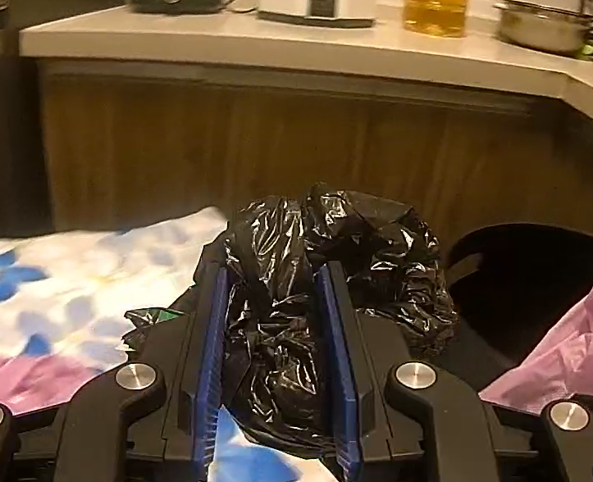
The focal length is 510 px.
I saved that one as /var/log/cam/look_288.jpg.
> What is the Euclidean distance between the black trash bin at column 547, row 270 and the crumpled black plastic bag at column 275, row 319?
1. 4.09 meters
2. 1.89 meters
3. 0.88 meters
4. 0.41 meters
4
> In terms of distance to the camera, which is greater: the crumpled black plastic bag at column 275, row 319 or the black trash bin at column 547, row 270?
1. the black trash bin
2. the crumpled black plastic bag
1
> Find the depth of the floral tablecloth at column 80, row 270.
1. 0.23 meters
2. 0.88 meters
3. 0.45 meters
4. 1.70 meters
3
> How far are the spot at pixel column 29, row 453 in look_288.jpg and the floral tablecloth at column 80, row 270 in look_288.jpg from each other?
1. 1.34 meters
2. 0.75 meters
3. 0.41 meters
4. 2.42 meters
3
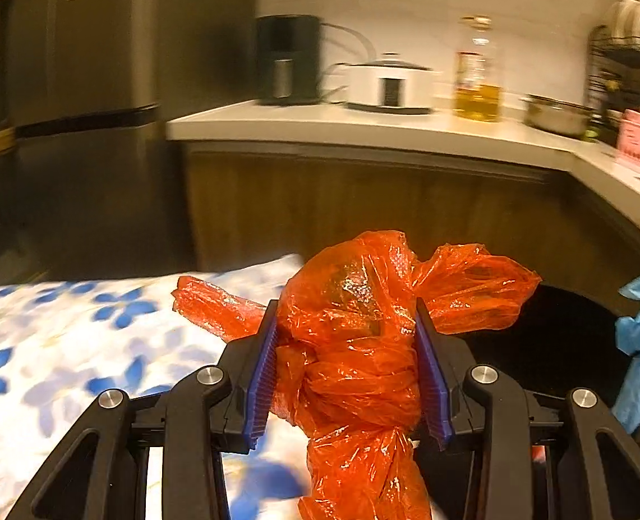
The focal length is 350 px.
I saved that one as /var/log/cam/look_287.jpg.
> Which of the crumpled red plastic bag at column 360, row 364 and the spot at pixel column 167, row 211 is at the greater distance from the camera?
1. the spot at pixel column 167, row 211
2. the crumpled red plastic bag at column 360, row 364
1
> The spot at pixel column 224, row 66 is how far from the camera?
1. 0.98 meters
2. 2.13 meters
1
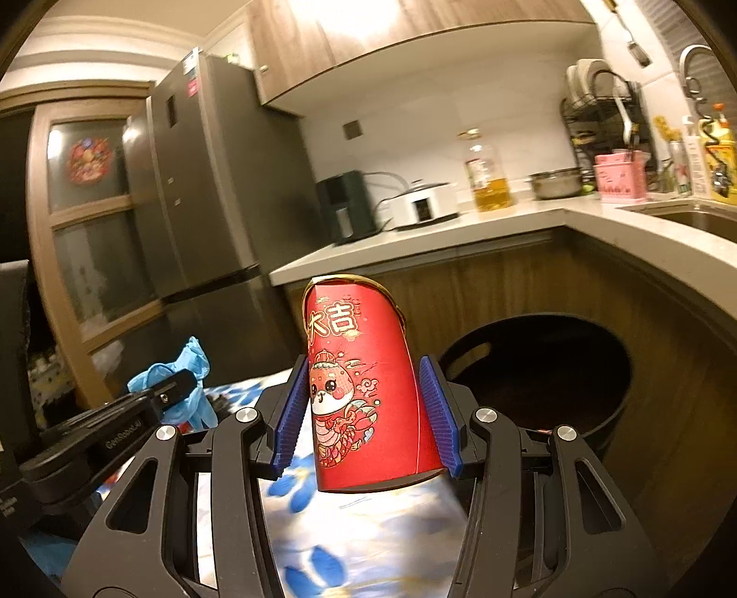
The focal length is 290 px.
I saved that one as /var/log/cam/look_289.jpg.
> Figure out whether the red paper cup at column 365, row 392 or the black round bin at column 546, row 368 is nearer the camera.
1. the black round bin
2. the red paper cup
2
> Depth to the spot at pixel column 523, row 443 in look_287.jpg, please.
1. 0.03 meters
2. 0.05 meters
2
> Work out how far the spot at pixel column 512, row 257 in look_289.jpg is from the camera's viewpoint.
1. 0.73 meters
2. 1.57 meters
1
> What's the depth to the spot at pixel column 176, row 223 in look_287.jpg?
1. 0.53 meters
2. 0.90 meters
2
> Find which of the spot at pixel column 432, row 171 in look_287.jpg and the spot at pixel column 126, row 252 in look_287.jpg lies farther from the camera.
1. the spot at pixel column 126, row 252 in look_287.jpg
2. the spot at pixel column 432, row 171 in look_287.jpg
1
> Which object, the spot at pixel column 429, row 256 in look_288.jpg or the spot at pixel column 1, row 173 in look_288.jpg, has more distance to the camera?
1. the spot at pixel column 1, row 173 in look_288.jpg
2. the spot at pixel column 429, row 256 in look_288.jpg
1
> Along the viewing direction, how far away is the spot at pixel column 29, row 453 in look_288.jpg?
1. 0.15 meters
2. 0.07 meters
2
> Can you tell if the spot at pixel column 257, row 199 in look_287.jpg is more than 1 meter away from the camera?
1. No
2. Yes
1
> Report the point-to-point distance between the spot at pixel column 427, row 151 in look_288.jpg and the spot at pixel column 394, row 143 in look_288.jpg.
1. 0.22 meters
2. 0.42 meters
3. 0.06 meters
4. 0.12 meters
3
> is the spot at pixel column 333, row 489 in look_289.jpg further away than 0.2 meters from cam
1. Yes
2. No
2
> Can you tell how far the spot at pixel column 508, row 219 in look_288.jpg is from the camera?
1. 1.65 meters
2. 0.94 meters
2
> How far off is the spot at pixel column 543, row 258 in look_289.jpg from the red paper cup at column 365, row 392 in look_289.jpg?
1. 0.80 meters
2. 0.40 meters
1
